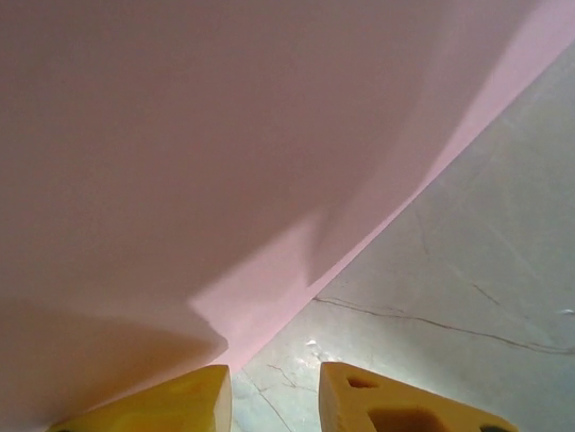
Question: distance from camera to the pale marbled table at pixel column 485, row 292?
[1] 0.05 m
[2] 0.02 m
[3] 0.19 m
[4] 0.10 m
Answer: 4

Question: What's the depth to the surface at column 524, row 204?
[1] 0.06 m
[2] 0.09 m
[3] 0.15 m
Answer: 2

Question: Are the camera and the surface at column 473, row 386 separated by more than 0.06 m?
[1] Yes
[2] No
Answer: 1

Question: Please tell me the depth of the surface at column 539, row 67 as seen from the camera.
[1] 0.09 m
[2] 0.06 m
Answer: 1

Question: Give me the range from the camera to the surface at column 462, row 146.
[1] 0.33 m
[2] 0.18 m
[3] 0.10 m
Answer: 3

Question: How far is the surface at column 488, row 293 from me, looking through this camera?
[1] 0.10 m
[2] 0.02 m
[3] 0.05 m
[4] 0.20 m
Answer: 1

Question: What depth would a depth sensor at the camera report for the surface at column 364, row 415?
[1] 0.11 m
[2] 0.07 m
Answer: 2

